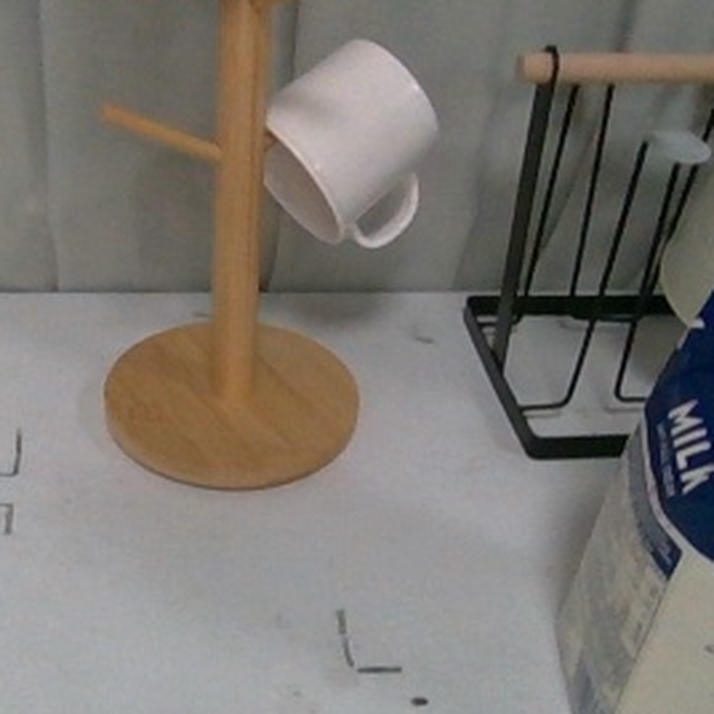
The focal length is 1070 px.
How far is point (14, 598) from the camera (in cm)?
43.0
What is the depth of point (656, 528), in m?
0.318
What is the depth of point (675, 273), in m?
0.493
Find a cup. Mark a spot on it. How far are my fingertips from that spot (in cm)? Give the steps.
Where the fingertips would meet: pixel (302, 520), depth ~ 10.2 cm
Cup: pixel (353, 126), depth ~ 46.2 cm
Forward = object depth - fingertip depth = 46.2 - 10.2 = 36.0 cm
Right of the fingertips ~ 5.3 cm
Down from the fingertips ~ -9.5 cm
Total distance = sqrt(forward**2 + right**2 + down**2) = sqrt(36.0**2 + 5.3**2 + (-9.5)**2) = 37.6 cm
